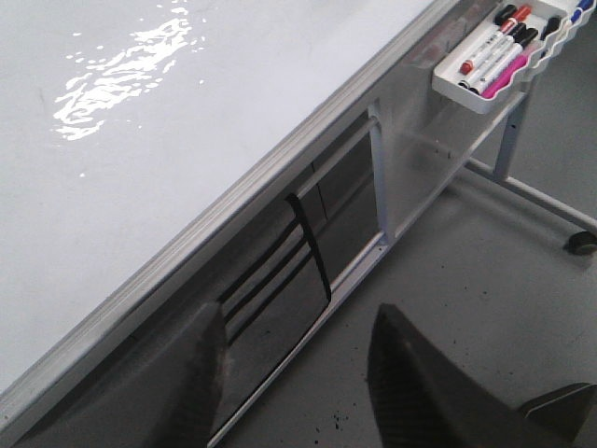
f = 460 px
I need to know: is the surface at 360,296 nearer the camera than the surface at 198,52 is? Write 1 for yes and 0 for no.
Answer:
0
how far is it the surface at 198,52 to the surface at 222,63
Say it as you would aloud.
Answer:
nineteen millimetres
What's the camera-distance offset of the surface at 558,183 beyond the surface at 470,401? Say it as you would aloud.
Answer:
one thousand one hundred eighty millimetres
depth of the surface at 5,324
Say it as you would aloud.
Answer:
two hundred ninety-four millimetres
